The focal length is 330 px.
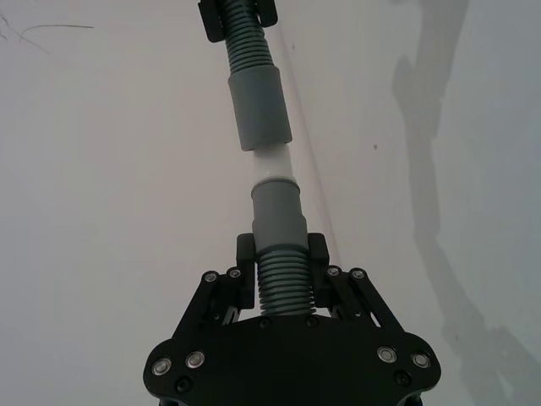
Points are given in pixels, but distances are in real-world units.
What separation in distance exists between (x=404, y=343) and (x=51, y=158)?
1.677ft

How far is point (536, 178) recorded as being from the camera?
0.127 m

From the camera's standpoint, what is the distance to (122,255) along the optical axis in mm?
448

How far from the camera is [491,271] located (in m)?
0.149

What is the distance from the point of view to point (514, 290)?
0.138 metres

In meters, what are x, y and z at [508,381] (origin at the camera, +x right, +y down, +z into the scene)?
(0.106, 0.079, 0.147)

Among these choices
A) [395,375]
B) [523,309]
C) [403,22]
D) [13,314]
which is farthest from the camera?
[13,314]

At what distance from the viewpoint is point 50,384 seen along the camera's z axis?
40.7 cm

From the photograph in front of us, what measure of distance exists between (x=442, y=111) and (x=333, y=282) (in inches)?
4.28

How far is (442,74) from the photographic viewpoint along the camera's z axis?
0.555 ft

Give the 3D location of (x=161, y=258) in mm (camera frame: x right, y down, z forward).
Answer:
(-149, 74, 455)

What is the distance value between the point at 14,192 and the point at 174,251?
0.750 ft

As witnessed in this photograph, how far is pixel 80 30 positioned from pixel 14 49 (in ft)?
0.309

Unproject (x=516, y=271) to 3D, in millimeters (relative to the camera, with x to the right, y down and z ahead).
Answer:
(102, 28, 136)

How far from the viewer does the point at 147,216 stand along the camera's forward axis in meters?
0.463

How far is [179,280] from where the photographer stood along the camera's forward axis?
454 mm

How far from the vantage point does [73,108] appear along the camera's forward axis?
0.476m

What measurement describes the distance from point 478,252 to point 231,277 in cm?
11.6

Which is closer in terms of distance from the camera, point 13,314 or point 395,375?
point 395,375

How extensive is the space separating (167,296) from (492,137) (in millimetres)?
413

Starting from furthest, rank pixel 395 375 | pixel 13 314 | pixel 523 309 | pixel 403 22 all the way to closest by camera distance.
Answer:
pixel 13 314, pixel 403 22, pixel 523 309, pixel 395 375

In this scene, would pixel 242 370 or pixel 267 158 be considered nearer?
pixel 242 370
